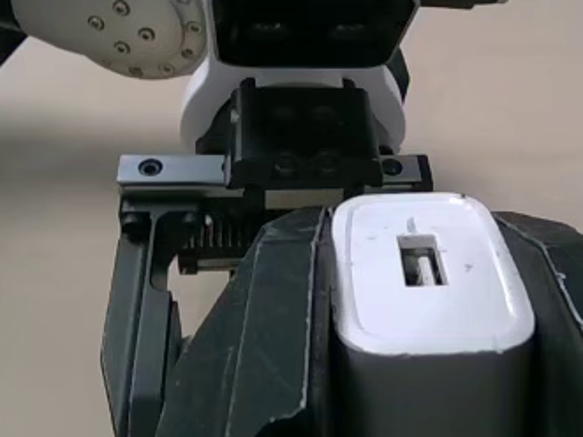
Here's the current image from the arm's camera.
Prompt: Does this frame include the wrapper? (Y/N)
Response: N

